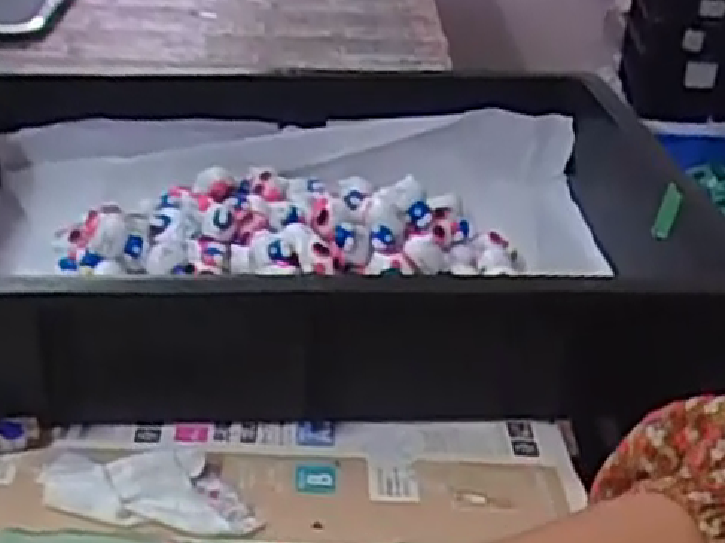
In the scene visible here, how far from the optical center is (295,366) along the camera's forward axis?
0.508 metres

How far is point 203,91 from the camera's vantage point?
2.348 feet

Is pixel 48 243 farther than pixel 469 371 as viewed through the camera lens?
Yes

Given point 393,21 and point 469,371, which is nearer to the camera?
point 469,371

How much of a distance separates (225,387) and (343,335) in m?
0.069

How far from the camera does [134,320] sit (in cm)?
47.9

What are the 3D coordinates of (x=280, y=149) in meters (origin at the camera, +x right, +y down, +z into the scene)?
(-0.059, -0.088, 0.749)

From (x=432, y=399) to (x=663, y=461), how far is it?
171 millimetres

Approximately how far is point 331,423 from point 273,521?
3.04 inches

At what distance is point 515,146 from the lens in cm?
75.9

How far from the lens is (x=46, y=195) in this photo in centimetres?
72.5

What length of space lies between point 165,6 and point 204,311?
2.558 feet

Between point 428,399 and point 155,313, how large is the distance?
0.148 m

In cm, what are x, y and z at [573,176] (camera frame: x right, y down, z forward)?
(15.2, -6.9, 75.9)

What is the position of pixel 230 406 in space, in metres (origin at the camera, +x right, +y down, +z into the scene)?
(-0.067, 0.069, 0.526)

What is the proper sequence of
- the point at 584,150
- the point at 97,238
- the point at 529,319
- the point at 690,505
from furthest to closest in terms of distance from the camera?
the point at 584,150 > the point at 97,238 > the point at 529,319 > the point at 690,505

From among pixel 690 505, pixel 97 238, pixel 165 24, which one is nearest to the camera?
pixel 690 505

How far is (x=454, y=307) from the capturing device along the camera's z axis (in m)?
0.485

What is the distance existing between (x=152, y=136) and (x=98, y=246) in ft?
0.432

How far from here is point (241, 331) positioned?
1.605 feet

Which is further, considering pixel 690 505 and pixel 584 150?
pixel 584 150

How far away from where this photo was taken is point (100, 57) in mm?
1048

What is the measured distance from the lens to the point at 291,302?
47.5 centimetres
